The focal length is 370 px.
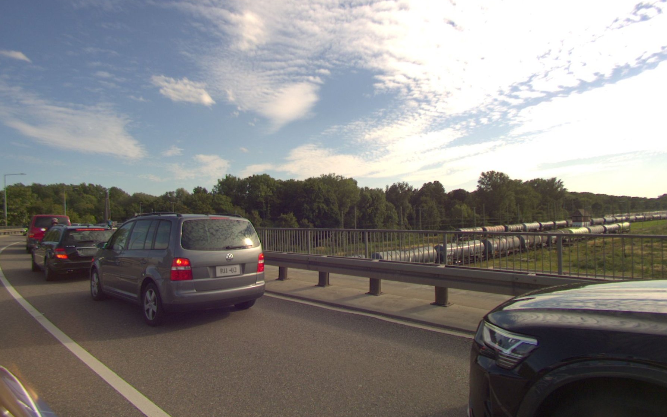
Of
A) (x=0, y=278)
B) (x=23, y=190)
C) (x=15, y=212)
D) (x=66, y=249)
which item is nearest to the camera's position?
(x=66, y=249)

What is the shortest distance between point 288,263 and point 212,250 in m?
2.99

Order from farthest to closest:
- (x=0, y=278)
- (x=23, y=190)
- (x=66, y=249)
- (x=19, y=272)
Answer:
(x=23, y=190) > (x=19, y=272) > (x=0, y=278) > (x=66, y=249)

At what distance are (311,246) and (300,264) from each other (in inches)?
159

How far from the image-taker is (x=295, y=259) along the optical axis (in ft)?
26.2

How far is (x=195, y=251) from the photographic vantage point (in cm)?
507

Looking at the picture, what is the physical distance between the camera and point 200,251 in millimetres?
5128

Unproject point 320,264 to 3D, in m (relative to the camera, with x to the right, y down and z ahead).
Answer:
(-0.27, 1.10, 7.51)

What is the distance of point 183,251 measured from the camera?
198 inches

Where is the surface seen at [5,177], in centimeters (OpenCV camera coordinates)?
(-4902, -443, 5402)

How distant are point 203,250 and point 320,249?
6496 millimetres

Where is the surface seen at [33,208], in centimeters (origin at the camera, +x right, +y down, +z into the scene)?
(-6070, -5, 7337)

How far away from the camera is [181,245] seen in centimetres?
506

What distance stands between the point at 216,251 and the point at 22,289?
6.14m

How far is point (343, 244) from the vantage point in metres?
11.0

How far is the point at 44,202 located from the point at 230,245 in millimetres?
94182

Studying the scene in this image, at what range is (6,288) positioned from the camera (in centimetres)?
838

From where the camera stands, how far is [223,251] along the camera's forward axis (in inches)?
207

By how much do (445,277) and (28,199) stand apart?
82.6m

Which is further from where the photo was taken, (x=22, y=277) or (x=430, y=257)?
(x=22, y=277)

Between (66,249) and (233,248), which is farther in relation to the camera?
(66,249)

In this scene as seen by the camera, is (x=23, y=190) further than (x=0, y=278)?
Yes

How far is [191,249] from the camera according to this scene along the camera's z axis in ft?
16.6
